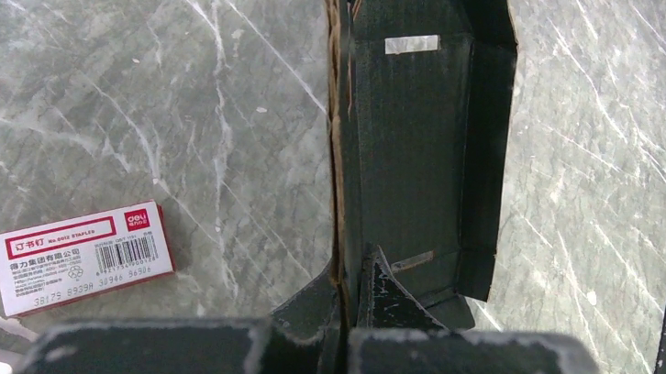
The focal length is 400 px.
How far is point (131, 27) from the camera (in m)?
0.234
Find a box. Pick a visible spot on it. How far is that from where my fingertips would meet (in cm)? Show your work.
Where the fingertips would meet: pixel (363, 250), depth ~ 14.9 cm
Box: pixel (68, 260), depth ~ 18.5 cm
Ahead = object depth - fingertip depth = 18.5 - 14.9 = 3.6 cm
Right of the fingertips ~ -14.1 cm
Down from the fingertips ~ 0.9 cm
Straight-line distance = sqrt(ahead**2 + right**2 + down**2) = sqrt(3.6**2 + (-14.1)**2 + 0.9**2) = 14.6 cm
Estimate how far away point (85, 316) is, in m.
0.195
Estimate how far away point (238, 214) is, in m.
0.230
